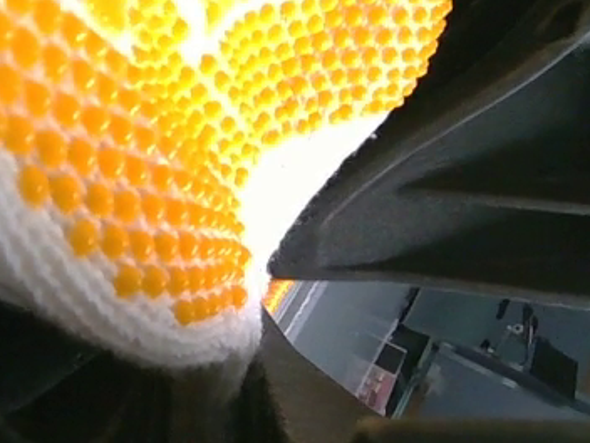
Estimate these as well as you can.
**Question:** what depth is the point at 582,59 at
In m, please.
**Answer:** Around 0.137 meters.

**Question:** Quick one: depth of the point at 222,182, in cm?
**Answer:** Around 9.7 centimeters.

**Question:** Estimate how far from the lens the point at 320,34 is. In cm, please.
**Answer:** Around 10.8 centimeters.

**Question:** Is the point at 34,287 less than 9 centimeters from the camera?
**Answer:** Yes.

